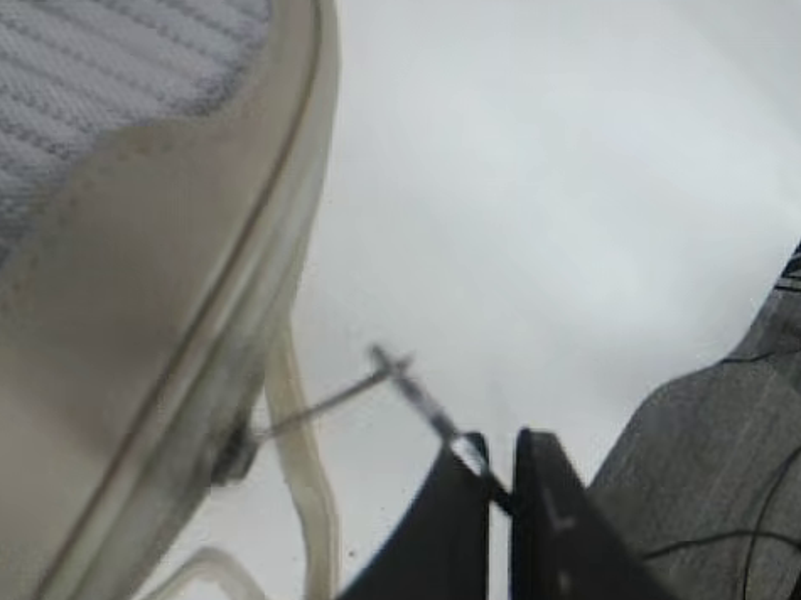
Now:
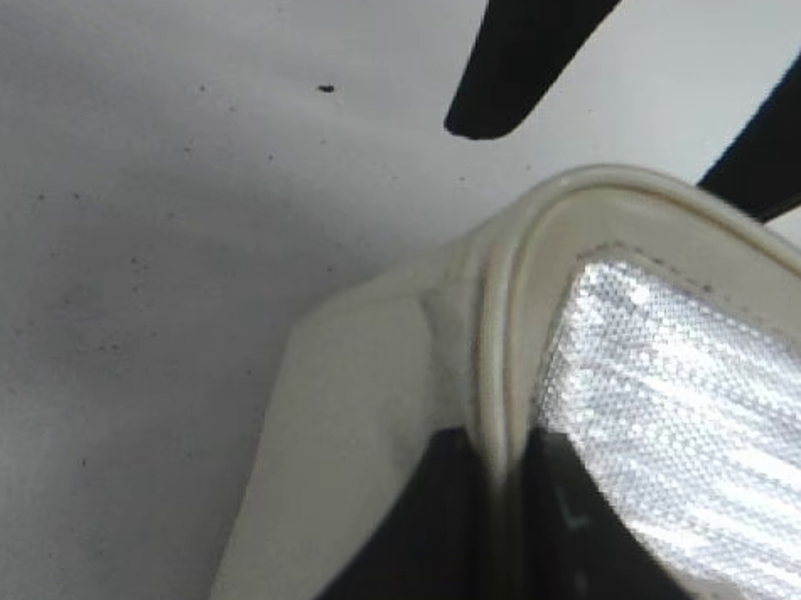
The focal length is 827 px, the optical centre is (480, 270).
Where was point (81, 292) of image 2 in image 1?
out of view
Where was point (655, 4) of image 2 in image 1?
out of view
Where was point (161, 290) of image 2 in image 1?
out of view
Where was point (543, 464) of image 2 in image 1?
on the gripper
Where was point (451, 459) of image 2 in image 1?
on the gripper
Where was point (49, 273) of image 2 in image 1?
out of view
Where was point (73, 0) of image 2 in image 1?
out of view
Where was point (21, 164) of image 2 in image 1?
out of view
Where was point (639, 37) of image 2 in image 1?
out of view
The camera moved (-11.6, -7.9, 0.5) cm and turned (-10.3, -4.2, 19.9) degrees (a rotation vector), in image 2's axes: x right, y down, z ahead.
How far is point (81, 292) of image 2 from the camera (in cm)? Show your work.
Same point in image 1: out of view, so can't triangulate
Depth ≈ 23.3 cm
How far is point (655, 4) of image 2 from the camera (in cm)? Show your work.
Same point in image 1: out of view, so can't triangulate
Depth ≈ 30.1 cm
